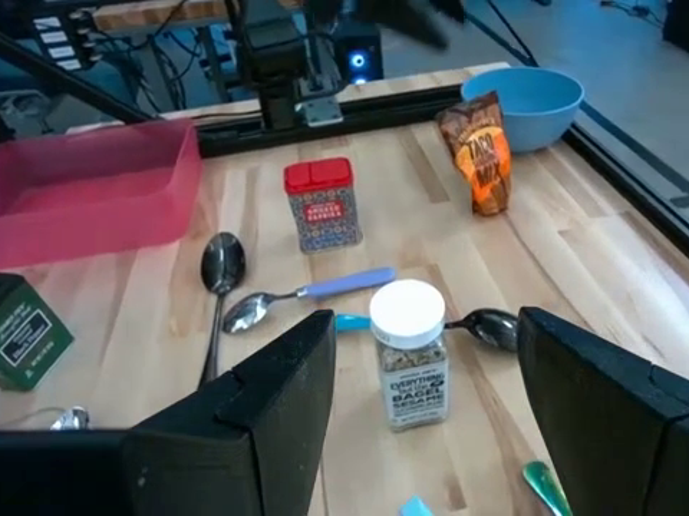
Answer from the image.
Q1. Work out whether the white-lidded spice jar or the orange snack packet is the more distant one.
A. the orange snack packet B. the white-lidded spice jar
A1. A

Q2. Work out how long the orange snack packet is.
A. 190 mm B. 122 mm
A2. B

